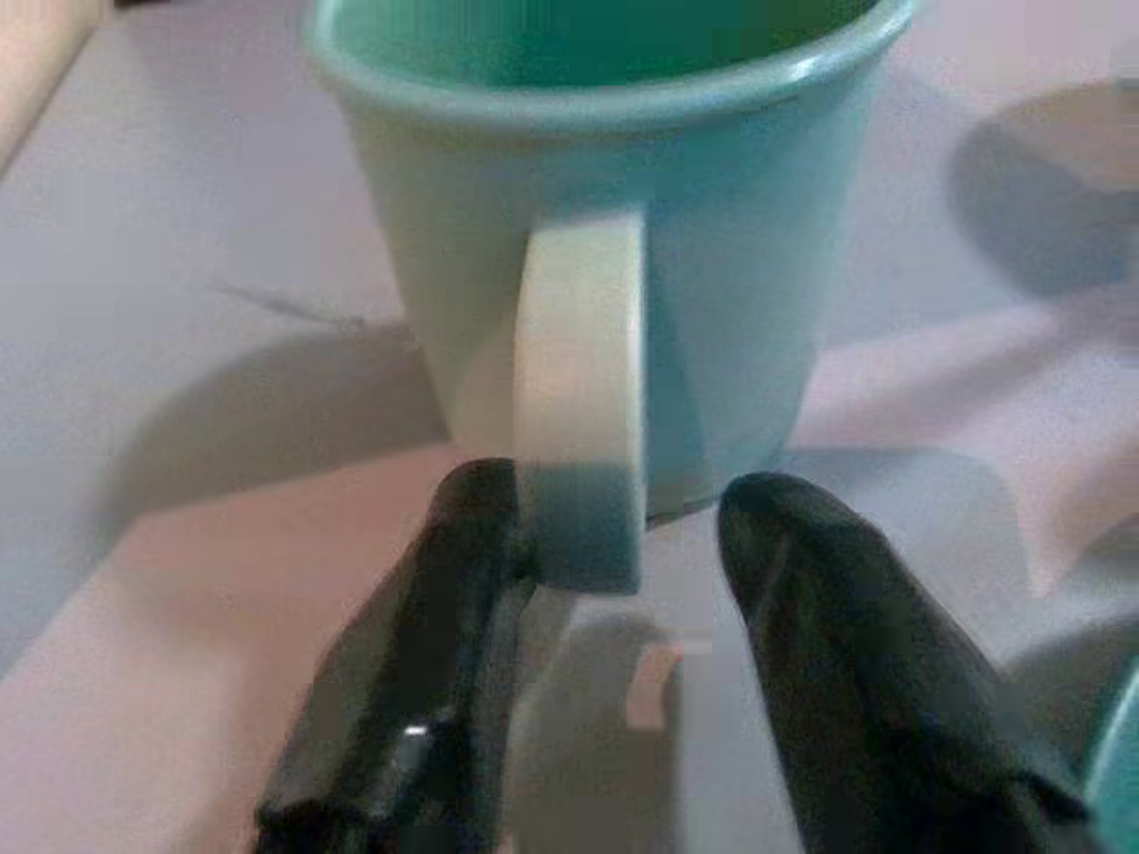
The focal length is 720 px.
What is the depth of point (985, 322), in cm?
15.8
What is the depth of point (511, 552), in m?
0.076
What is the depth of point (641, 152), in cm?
7.8
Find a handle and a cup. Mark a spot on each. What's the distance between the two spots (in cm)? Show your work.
Handle: at (579, 333), depth: about 7.3 cm
Cup: at (611, 178), depth: about 7.9 cm
Offset in the image plane: about 1.8 cm
Depth offset = 7.9 - 7.3 = 0.6 cm
Straight-line distance = sqrt(offset in the image plane^2 + depth offset^2) = sqrt(1.8^2 + 0.6^2) = 1.9 cm
